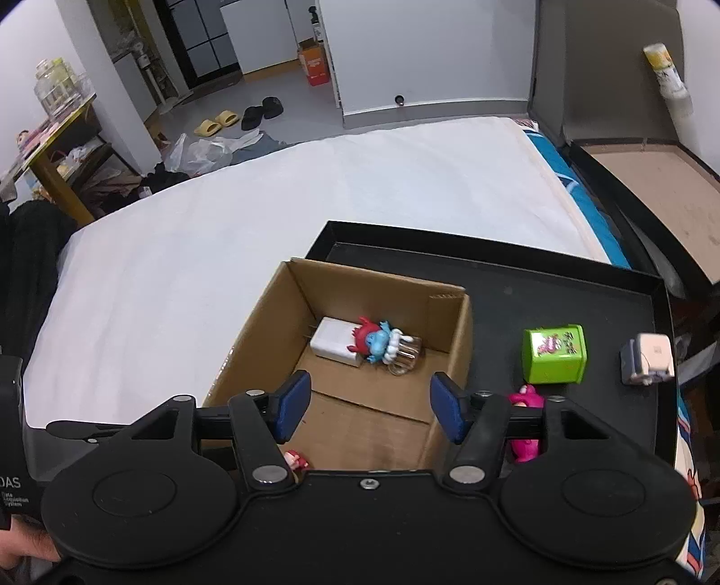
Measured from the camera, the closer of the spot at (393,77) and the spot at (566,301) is the spot at (566,301).
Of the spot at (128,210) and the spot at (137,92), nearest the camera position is the spot at (128,210).
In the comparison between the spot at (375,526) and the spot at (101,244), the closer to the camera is the spot at (375,526).
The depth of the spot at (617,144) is 48.3 centimetres.
